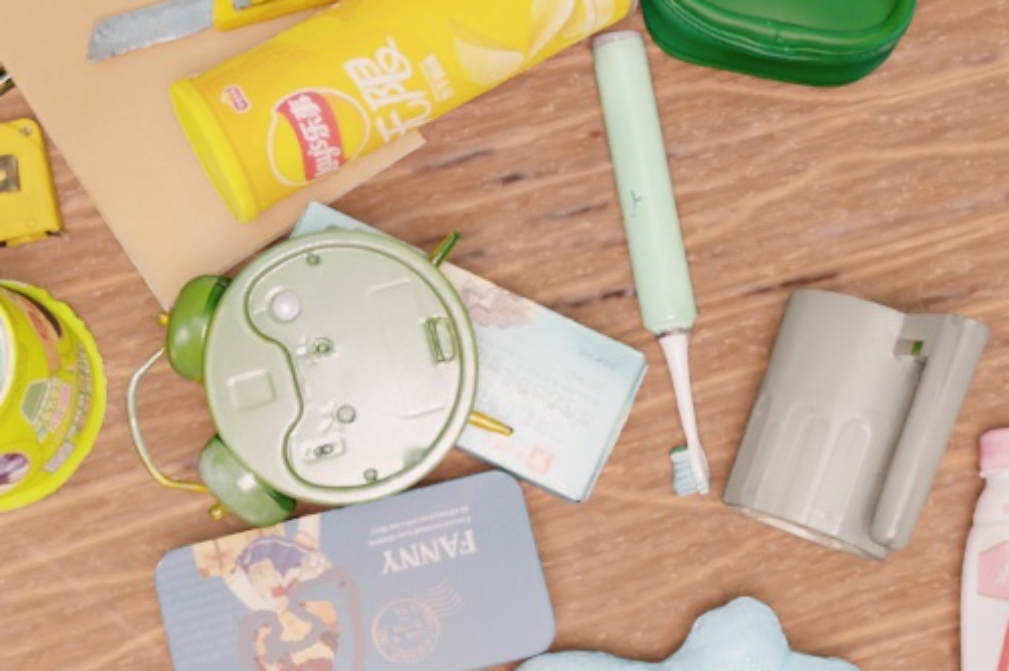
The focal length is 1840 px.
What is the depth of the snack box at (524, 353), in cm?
85.0
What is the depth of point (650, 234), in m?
0.857
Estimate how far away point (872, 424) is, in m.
0.771
